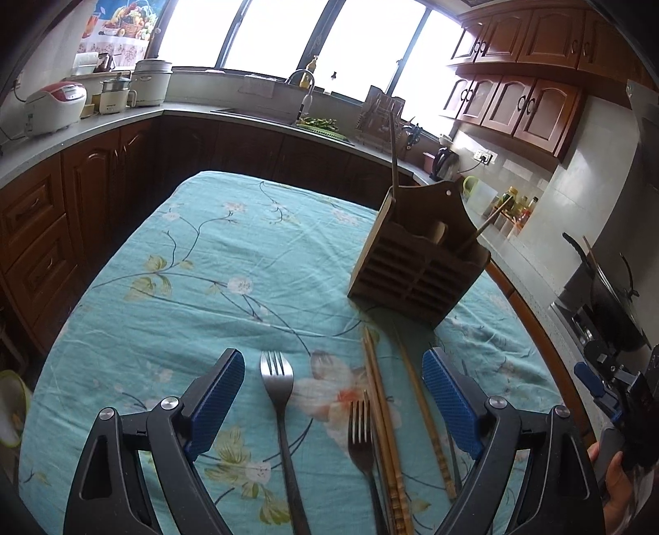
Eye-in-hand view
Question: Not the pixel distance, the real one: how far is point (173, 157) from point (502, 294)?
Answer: It's about 153.2 centimetres.

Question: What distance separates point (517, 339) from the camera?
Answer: That's 45.3 centimetres.

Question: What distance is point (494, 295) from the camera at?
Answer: It's 57.1 centimetres away.

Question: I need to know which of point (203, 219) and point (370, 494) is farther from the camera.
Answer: Point (203, 219), I'd say.

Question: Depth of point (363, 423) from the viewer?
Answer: It's roughly 21.9 centimetres from the lens.

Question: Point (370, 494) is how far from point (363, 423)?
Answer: Best guess: 7.2 centimetres.

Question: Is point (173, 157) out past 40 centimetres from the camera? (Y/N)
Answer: Y

